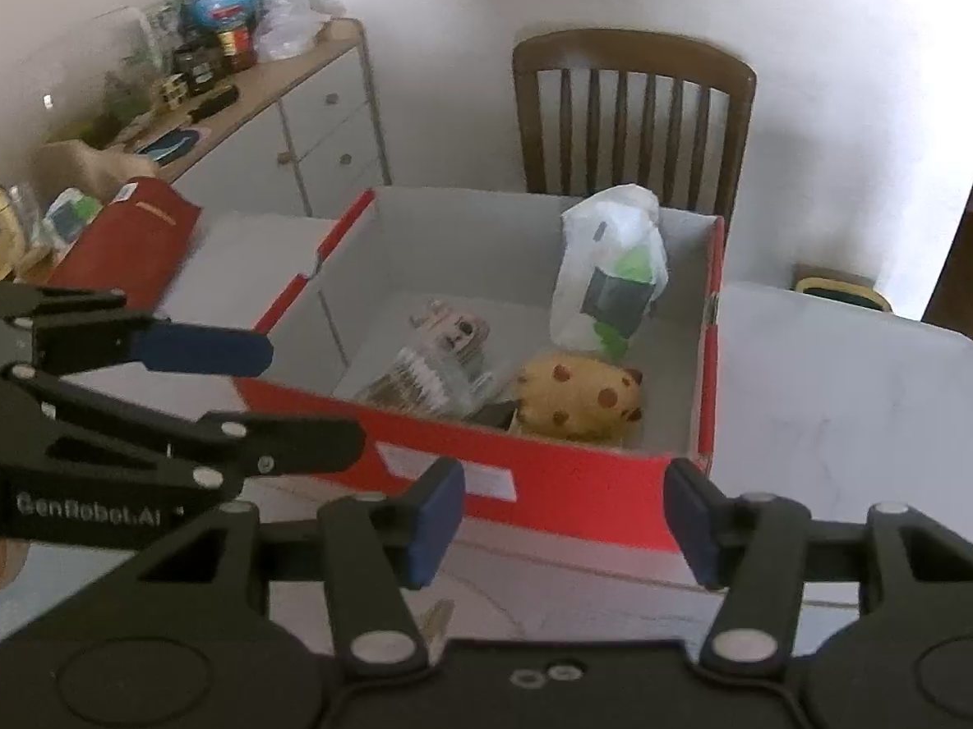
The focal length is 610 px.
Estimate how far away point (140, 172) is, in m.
0.653
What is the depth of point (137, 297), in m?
0.518
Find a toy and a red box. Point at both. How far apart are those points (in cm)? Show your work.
Toy: at (577, 399), depth ≈ 35.4 cm
Red box: at (477, 251), depth ≈ 48.5 cm
Gap in the image plane ≈ 12.9 cm
Depth gap = 48.5 - 35.4 = 13.1 cm
Straight-line distance = √(gap in the image plane² + depth gap²) = √(12.9² + 13.1²) = 18.4 cm
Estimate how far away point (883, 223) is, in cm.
116.4
